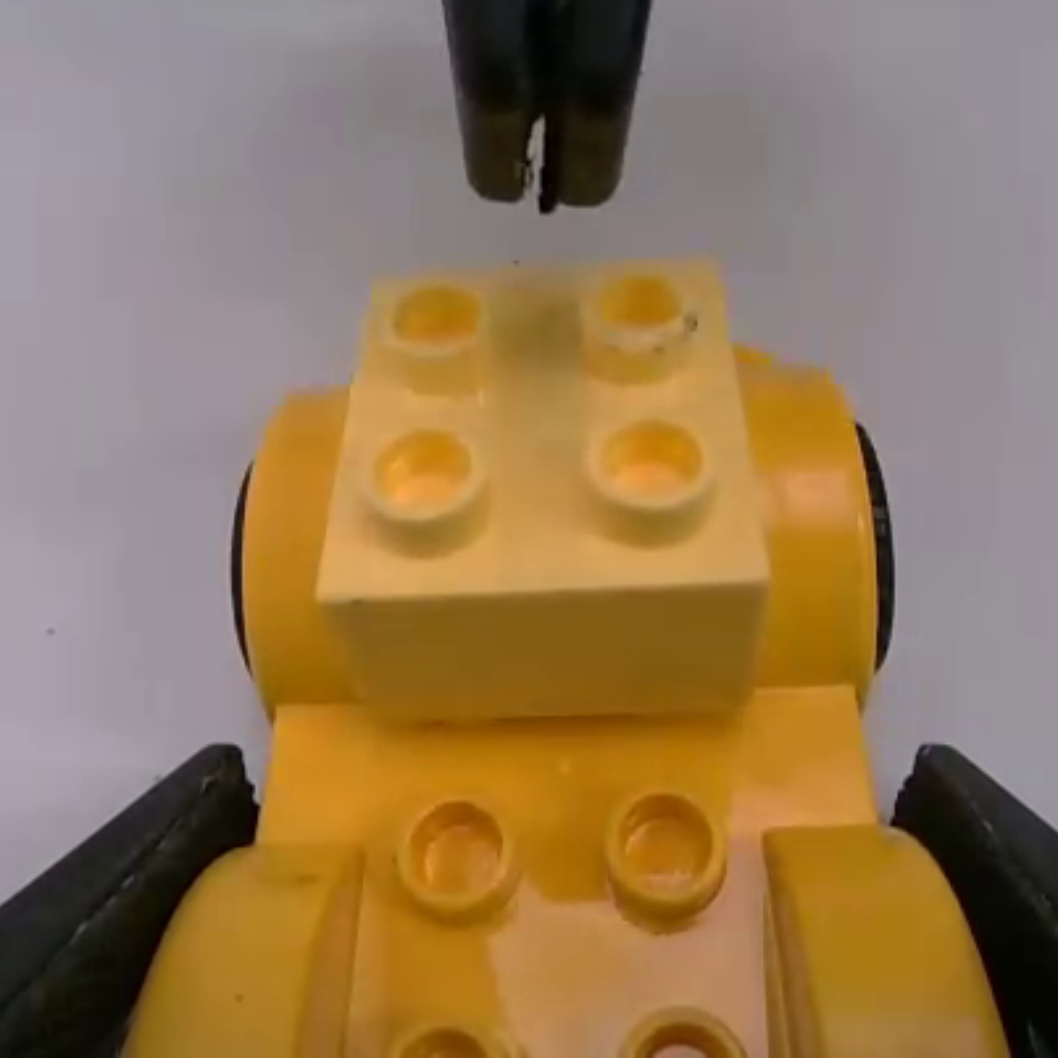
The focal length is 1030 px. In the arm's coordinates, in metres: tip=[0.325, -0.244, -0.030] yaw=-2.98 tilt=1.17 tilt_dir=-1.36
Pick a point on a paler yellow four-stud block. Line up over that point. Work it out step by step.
Paler yellow four-stud block: pixel (548, 656)
Where the gripper would land: (567, 809)
Gap right in the picture ≈ 0.001 m
Gap up in the picture ≈ 0.003 m
Picture right, in the arm's axes = (cos(yaw), sin(yaw)) = (cos(-2.98), sin(-2.98)) = (-0.987, -0.161)
Picture up, in the arm's axes = (-sin(yaw), cos(yaw)) = (0.161, -0.987)
Move = gap right * picture right + gap up * picture up = 0.001 * (-0.987, -0.161) + 0.003 * (0.161, -0.987) = (-0.001, -0.003) m
New position = tip + move = (0.325, -0.244) + (-0.001, -0.003) = (0.324, -0.247) m
Length of the move = sqrt((-0.001)^2 + (-0.003)^2) = 0.003 m
Lined up before moving (within 0.02 m)? 0.003 < 0.02, so yes
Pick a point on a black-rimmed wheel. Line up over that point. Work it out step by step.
Black-rimmed wheel: pixel (872, 543)
Where the gripper would land: (567, 809)
Gap right in the picture ≈ 0.029 m
Gap up in the picture ≈ 0.015 m
Picture right, in the arm's axes = (cos(yaw), sin(yaw)) = (cos(-2.98), sin(-2.98)) = (-0.987, -0.161)
Picture up, in the arm's axes = (-sin(yaw), cos(yaw)) = (0.161, -0.987)
Move = gap right * picture right + gap up * picture up = 0.029 * (-0.987, -0.161) + 0.015 * (0.161, -0.987) = (-0.026, -0.019) m
New position = tip + move = (0.325, -0.244) + (-0.026, -0.019) = (0.299, -0.263) m
Length of the move = sqrt((-0.026)^2 + (-0.019)^2) = 0.032 m
Lined up before moving (within 0.02 m)? 0.032 >= 0.02, so no
